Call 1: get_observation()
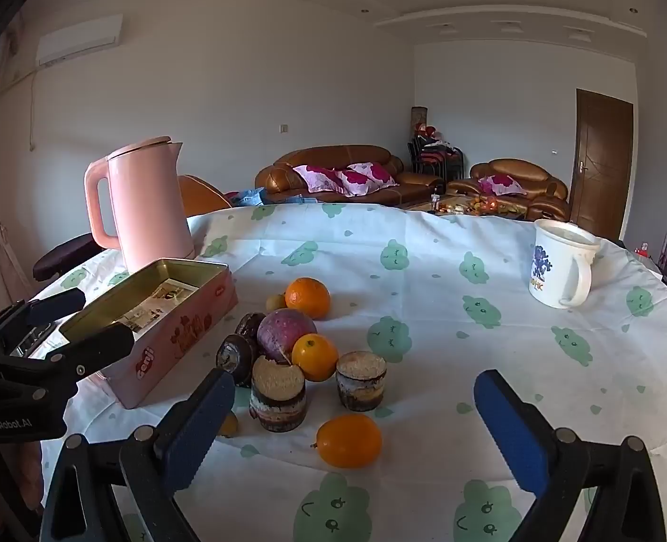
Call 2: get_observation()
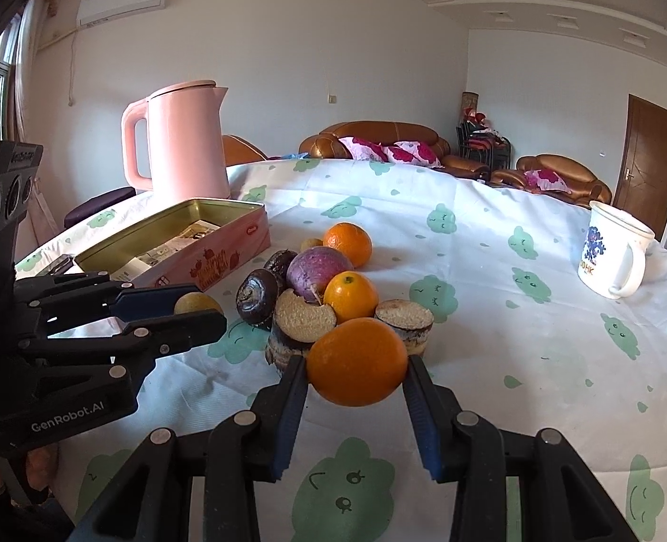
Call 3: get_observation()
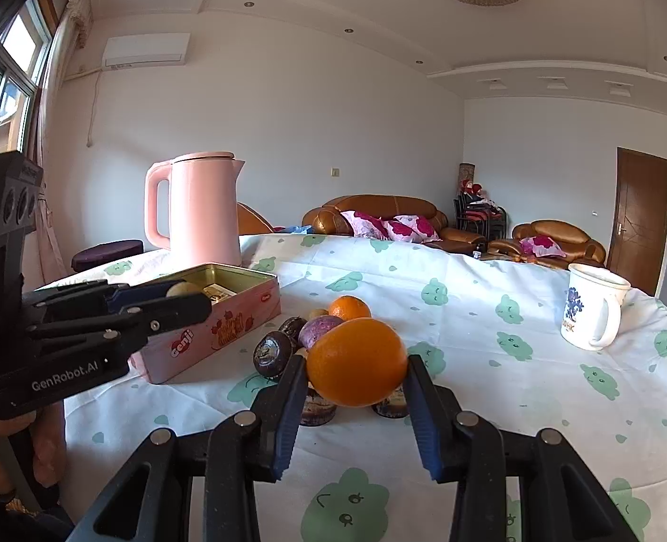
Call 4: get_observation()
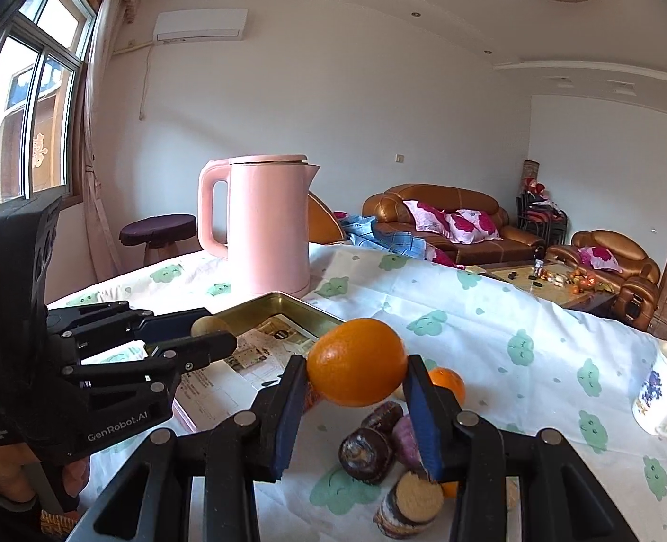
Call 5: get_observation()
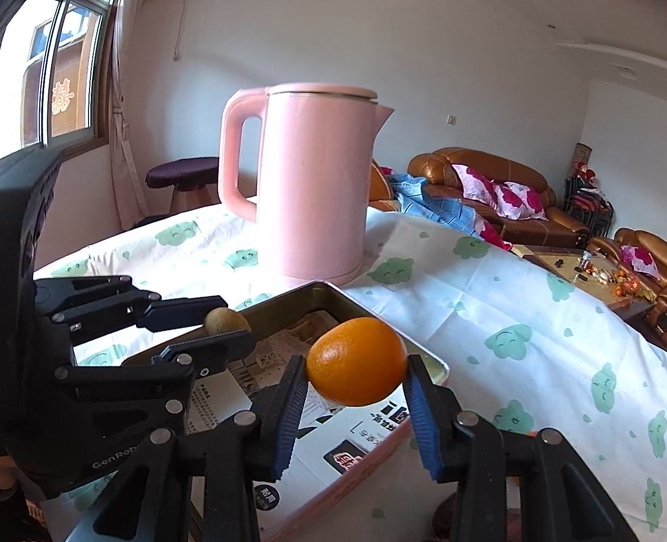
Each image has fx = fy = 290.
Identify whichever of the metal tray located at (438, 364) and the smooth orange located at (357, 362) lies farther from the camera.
the metal tray
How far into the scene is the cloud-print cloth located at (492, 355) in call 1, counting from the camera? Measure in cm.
23.3cm
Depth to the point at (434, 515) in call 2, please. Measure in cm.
8.9cm
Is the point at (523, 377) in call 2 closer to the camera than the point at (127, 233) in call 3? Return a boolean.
true
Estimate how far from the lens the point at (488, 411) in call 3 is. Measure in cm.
18.6cm
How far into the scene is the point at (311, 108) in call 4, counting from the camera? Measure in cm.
235.1cm
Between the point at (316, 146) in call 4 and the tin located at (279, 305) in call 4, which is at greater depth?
the point at (316, 146) in call 4
